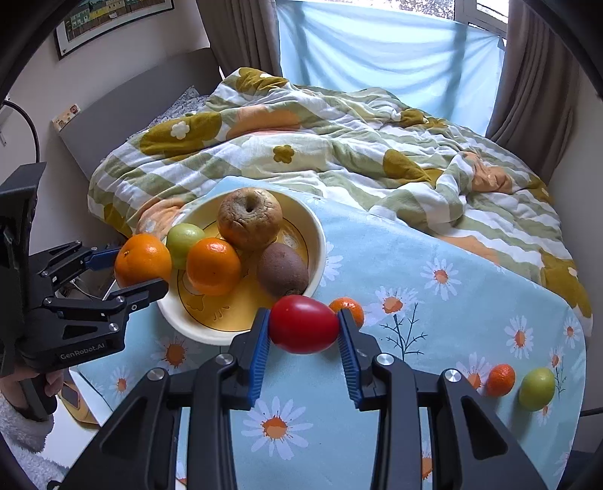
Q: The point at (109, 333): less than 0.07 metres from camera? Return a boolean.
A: false
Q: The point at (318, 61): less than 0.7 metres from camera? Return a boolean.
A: false
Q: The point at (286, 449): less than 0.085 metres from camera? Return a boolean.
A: false
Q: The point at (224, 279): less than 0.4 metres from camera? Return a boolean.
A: true
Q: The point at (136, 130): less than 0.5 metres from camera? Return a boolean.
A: false
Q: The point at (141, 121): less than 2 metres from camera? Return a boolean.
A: true
